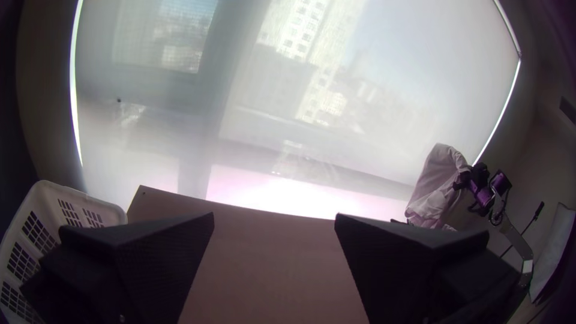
The distance between the camera and the point at (204, 153) comes out to sixty-one centimetres.
The camera is separated from the point at (393, 48) by forty-six centimetres.
Depth comparison of the point at (277, 255) and the point at (125, 146): the farther is the point at (125, 146).
As far as I can tell, the point at (221, 222) is fifty centimetres from the camera.
